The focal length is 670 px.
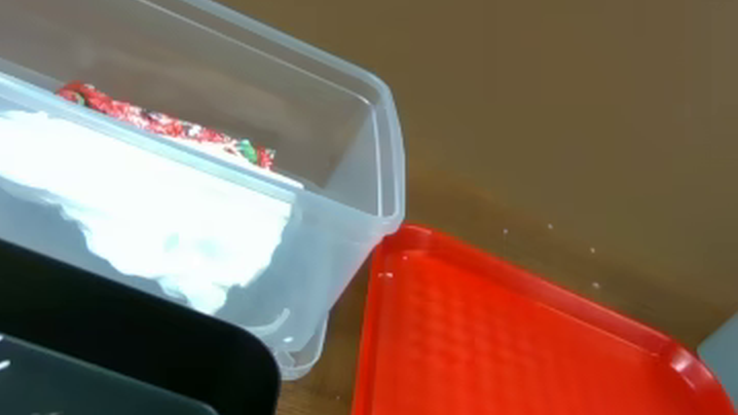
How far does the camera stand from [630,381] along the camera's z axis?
47.6 cm

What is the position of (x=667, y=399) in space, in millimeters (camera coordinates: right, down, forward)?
(220, 142, 476)

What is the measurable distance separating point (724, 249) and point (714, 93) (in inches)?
7.19

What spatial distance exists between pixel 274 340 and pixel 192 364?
4.6 centimetres

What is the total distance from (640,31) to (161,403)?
496 mm

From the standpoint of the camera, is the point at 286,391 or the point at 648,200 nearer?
the point at 286,391

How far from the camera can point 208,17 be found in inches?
16.00

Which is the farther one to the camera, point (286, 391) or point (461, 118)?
point (461, 118)

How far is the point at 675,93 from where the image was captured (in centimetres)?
60.3

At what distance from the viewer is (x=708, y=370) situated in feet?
1.665

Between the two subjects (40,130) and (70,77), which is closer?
(40,130)

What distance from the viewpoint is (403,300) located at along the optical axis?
1.426 ft

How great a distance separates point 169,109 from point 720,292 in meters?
0.605

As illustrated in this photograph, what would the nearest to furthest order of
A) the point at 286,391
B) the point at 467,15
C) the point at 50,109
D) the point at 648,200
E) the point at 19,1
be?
the point at 50,109 < the point at 286,391 < the point at 19,1 < the point at 467,15 < the point at 648,200

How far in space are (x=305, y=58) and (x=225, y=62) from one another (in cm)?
5.0

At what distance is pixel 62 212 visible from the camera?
0.924 feet

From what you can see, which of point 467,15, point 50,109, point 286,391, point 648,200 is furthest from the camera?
point 648,200

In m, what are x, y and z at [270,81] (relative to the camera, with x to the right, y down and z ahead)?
(-0.063, -0.081, 0.435)

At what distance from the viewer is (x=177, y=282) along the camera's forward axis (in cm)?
30.4

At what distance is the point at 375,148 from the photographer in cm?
39.2

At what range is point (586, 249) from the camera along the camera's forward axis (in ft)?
2.126

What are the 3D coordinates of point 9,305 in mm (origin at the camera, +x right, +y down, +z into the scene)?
(-147, 40, 281)

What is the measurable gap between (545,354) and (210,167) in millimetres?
288
